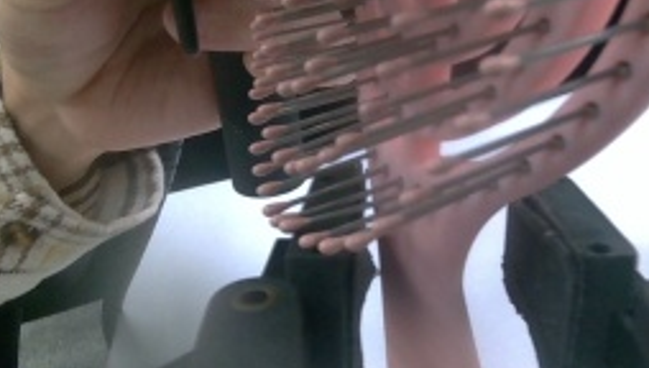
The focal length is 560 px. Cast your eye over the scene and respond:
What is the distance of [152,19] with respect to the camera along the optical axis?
0.598 ft

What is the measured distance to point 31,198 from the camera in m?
0.223

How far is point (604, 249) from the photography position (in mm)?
73

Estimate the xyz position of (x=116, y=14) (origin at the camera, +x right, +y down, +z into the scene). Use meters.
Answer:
(-0.062, -0.051, 0.172)

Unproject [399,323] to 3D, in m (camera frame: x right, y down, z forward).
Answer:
(0.012, 0.022, 0.088)

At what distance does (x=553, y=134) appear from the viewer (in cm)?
6.7

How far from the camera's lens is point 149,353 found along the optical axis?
12.74 inches

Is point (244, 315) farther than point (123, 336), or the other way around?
point (123, 336)

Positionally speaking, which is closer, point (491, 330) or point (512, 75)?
point (512, 75)

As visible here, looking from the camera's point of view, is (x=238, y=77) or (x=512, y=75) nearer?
(x=512, y=75)

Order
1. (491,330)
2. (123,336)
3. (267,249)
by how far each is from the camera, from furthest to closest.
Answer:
(267,249), (123,336), (491,330)

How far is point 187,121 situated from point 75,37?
0.135ft

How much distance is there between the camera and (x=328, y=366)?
0.082 metres

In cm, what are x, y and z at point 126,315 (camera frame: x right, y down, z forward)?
(-12.3, 8.2, 36.5)

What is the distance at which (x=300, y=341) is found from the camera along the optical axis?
0.067 metres

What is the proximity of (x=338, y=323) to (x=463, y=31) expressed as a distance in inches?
1.72

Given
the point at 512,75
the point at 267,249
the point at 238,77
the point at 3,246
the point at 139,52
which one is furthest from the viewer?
the point at 267,249

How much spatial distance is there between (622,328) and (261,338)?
0.153 feet

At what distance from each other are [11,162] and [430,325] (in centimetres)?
18.6

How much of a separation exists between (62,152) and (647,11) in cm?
20.4

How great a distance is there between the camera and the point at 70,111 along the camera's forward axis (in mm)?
196

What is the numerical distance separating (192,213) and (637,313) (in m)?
0.445

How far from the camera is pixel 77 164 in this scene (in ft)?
0.725
